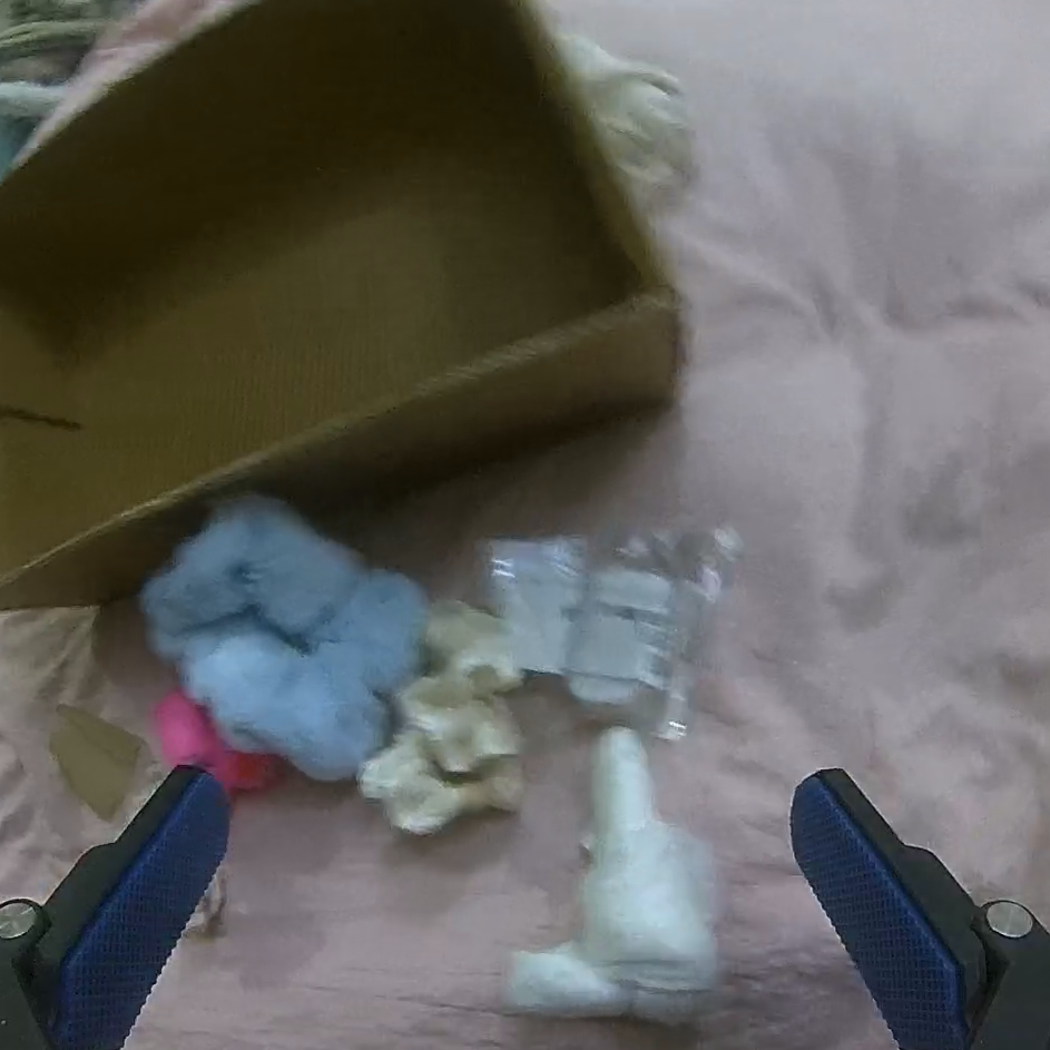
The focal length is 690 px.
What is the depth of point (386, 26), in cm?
20.4
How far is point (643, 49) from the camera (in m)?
0.312
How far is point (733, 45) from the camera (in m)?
0.291
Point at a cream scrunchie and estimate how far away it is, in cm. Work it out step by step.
Position in the image: (447, 756)
Edges: (418, 835), (508, 637)
Span in the image = sqrt((508 - 418)^2 + (835 - 637)^2) = 217 px
Actual span ≈ 5.7 cm
Depth = focal length * actual span / span in the image = 690 * 5.7 / 217 = 18.1 cm
